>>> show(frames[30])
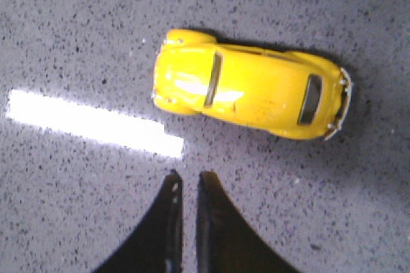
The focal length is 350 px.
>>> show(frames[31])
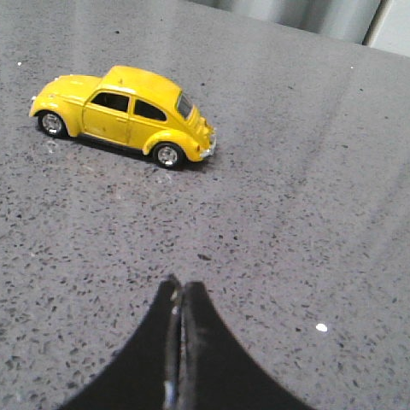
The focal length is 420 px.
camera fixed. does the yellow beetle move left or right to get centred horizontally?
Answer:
right
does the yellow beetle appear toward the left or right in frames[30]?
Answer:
right
